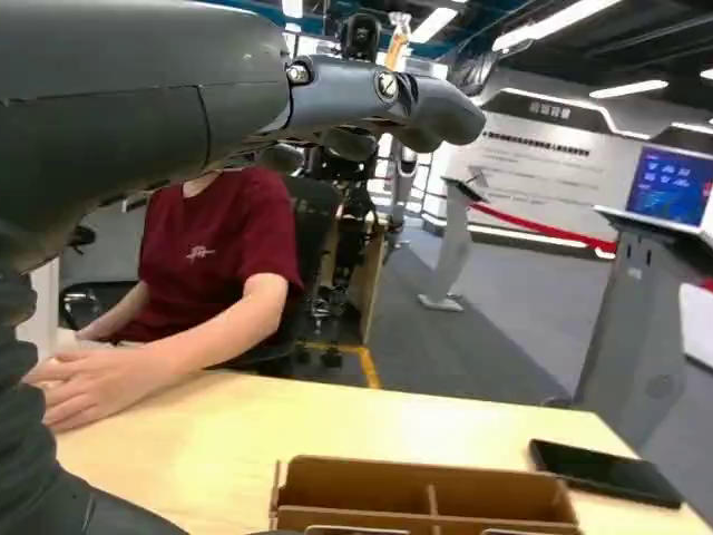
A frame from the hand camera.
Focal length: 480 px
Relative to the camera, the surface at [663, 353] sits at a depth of 134.8 cm.
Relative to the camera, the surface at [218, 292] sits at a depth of 81.4 cm.
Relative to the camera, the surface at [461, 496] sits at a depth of 32.0 cm.
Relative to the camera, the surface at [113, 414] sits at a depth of 51.6 cm.
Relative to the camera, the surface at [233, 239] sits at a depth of 80.7 cm.
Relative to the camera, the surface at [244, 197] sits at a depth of 81.0 cm.
